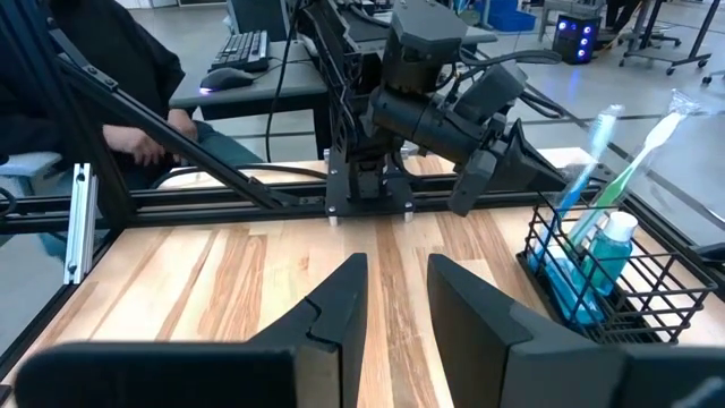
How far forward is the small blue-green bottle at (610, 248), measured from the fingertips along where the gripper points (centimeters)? 21.7cm
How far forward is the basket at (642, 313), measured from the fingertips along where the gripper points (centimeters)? 15.9cm
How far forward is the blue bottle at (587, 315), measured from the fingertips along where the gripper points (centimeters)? 19.3cm
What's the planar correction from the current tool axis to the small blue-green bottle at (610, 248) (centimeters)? 22.7cm right / 10.7cm down
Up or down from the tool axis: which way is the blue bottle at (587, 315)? Down
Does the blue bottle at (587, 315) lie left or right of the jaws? Right
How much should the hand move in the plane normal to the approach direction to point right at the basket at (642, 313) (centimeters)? 22.6cm right / 13.8cm down
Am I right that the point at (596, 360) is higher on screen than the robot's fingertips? No
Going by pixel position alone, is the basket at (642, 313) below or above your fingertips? Below
